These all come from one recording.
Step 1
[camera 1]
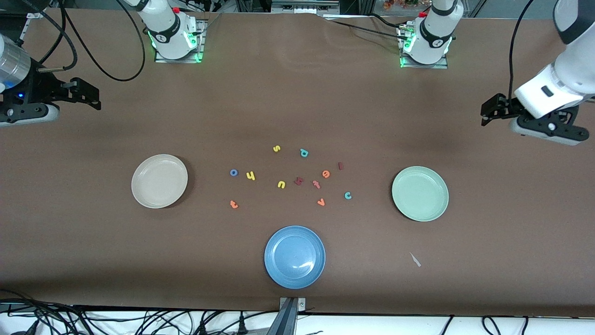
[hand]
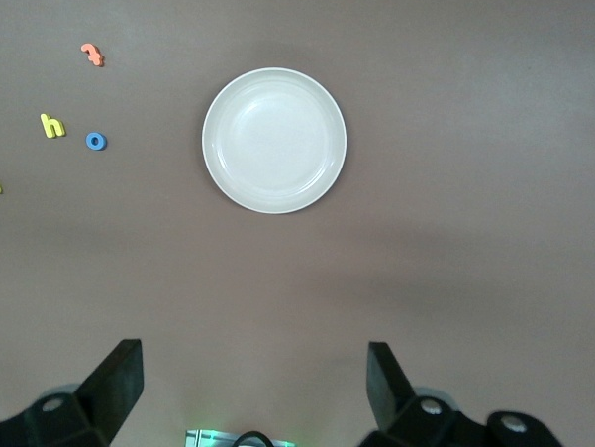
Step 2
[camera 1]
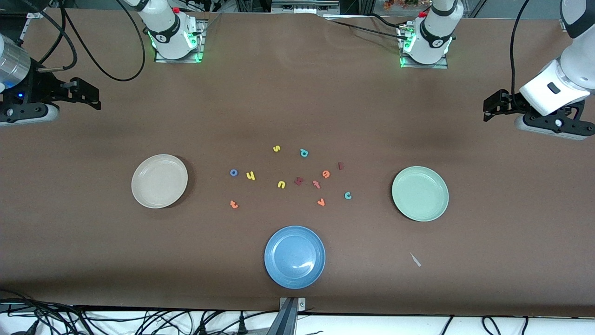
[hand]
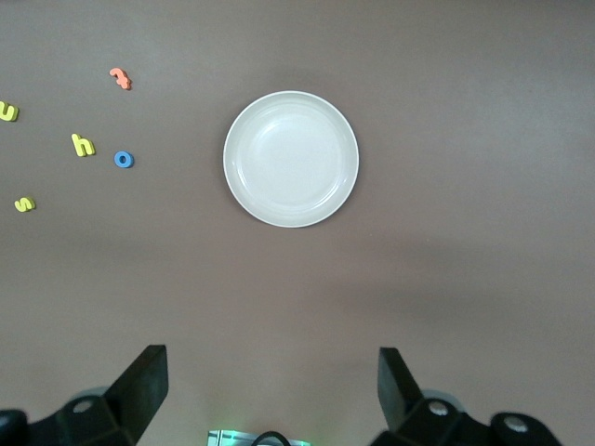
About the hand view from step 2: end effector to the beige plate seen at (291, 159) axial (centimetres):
39.9
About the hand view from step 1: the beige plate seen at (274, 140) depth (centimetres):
54.6
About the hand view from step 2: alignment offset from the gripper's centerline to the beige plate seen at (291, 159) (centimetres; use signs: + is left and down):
-0.2, -11.3
